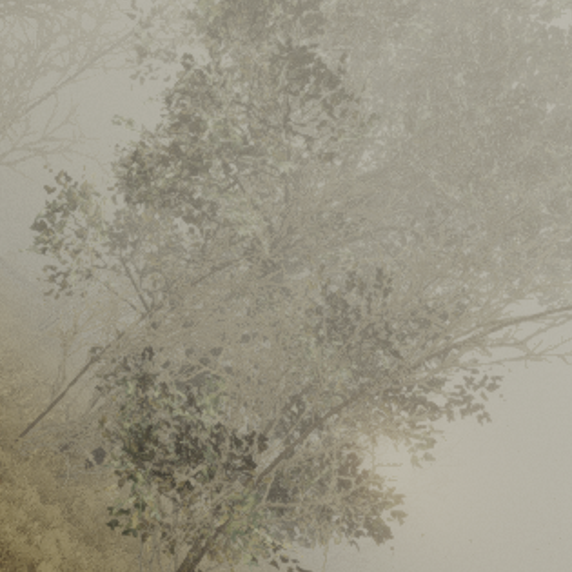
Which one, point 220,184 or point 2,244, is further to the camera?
point 2,244

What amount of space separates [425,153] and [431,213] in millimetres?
1424

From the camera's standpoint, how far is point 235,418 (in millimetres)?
10033

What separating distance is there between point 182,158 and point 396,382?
5.67 metres

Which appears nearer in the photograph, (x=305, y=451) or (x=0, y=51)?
(x=305, y=451)

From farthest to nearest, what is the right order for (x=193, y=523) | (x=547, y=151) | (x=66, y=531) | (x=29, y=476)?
(x=547, y=151) → (x=29, y=476) → (x=66, y=531) → (x=193, y=523)

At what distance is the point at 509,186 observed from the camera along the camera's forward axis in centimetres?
1220

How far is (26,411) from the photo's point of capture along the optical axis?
13.1 metres

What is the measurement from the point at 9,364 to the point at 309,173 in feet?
31.3

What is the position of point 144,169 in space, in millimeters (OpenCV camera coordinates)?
(-2661, -2120, 10831)

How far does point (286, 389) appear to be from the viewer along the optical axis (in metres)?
10.4

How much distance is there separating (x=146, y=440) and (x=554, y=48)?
10498 millimetres

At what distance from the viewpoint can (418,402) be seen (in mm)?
11285

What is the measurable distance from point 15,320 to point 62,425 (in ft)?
50.1

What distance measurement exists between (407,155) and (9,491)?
11.4 m

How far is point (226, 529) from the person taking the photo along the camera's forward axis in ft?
31.2

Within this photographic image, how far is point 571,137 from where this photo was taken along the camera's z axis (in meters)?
12.3

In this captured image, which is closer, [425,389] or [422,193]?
[425,389]

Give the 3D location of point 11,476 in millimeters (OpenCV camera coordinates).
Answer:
(-5001, 3484, 9981)

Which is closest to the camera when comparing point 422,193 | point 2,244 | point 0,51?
point 422,193

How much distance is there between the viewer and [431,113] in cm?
1313

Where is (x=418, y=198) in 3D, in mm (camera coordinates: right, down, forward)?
(3518, -2279, 16262)

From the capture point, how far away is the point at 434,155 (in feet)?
48.5
